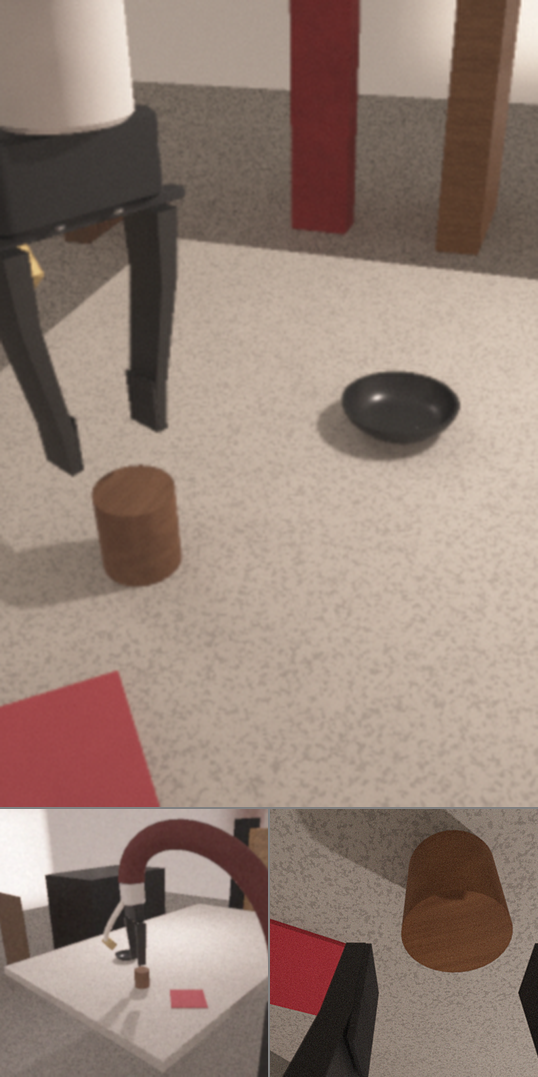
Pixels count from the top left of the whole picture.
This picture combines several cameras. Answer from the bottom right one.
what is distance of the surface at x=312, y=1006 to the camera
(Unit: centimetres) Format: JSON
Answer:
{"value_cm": 25.8}
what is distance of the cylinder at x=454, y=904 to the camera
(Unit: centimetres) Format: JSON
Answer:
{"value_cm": 11.4}
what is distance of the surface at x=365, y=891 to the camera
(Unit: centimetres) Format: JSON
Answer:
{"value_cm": 17.6}
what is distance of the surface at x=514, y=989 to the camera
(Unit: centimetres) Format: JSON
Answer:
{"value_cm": 23.0}
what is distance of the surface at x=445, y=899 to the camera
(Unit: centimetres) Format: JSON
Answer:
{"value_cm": 11.2}
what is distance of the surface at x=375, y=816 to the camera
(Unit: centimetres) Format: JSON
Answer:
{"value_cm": 14.5}
